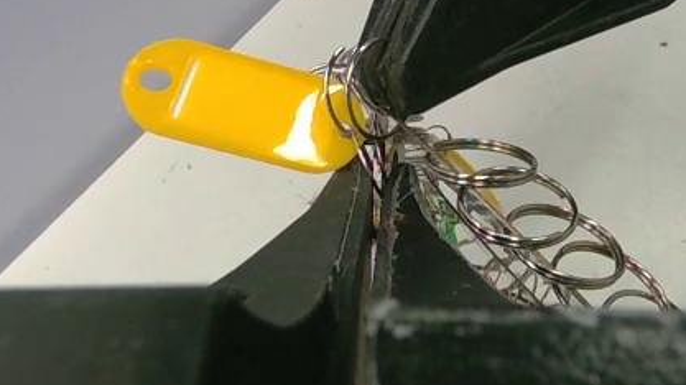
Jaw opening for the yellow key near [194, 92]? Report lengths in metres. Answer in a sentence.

The true width of the yellow key near [194, 92] is 0.020 m.

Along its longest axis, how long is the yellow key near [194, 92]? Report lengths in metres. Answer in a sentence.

Tip to tip, the yellow key near [194, 92] measures about 0.045 m.

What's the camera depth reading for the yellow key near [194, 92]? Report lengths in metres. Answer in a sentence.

Relative to the camera, the yellow key near [194, 92] sits at a depth of 0.132 m.

